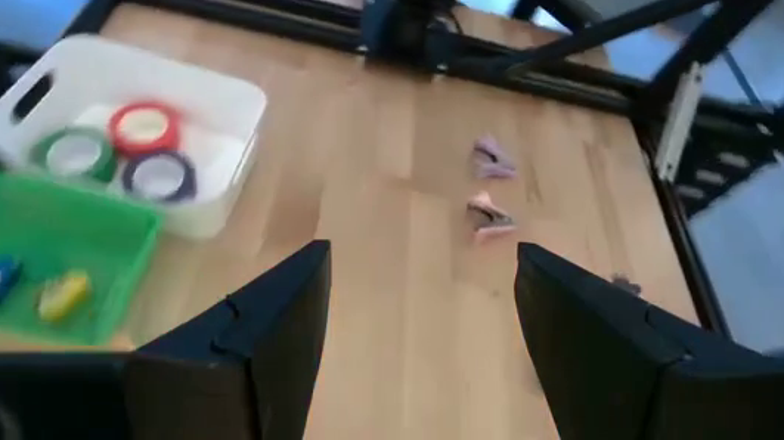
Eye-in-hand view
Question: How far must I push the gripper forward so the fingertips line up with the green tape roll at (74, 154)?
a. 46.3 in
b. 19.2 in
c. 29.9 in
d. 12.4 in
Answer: d. 12.4 in

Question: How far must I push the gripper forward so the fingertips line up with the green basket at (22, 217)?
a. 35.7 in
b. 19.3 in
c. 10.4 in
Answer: c. 10.4 in

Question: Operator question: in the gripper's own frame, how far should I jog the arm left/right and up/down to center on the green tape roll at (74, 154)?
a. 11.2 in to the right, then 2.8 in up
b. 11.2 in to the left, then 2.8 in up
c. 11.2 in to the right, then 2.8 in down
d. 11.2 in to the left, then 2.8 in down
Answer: d. 11.2 in to the left, then 2.8 in down

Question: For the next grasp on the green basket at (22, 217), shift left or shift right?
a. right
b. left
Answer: b. left

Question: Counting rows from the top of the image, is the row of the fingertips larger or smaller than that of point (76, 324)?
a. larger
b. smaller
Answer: b. smaller

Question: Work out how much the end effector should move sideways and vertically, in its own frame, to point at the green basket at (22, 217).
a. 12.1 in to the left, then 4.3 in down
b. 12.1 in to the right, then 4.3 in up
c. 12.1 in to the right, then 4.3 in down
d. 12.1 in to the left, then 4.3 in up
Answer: a. 12.1 in to the left, then 4.3 in down

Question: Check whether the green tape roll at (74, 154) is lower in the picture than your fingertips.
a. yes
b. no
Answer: b. no

